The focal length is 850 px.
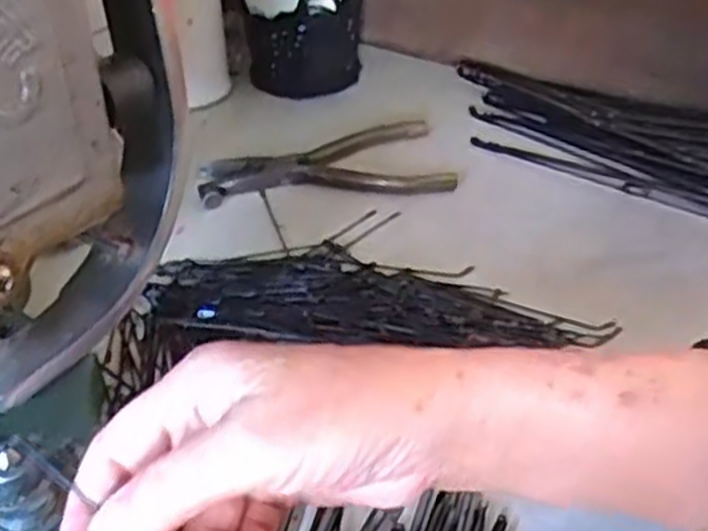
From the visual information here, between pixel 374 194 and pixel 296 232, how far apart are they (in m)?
0.056

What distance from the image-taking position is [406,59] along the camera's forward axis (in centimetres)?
69.0

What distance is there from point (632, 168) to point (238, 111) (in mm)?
280

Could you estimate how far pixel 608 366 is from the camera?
0.279m

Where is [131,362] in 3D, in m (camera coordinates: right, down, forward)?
(-0.107, 0.046, 0.404)

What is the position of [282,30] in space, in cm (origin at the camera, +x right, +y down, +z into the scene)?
(-5.1, -16.6, 60.0)

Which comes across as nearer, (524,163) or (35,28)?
(35,28)

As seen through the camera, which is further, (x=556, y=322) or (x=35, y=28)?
(x=556, y=322)

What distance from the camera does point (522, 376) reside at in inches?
10.48

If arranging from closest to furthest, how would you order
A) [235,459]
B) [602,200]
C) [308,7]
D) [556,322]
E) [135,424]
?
[235,459]
[135,424]
[556,322]
[602,200]
[308,7]

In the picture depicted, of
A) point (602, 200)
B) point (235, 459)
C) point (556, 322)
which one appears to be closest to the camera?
point (235, 459)

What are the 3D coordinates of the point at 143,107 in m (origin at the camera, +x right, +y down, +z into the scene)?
(-0.068, -0.051, 0.274)

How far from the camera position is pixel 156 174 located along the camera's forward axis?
286 millimetres

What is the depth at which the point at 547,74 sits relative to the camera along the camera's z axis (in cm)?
65.1

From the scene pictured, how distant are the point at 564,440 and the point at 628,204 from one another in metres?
0.270

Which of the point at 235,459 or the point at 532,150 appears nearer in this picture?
the point at 235,459

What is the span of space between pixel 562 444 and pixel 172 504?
0.401 ft

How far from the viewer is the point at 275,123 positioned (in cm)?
62.2

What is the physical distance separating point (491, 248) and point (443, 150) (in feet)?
0.343

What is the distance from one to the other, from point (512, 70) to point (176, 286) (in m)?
0.348

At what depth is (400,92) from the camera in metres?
0.640

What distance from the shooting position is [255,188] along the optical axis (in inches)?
20.74

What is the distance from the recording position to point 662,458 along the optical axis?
0.279 m
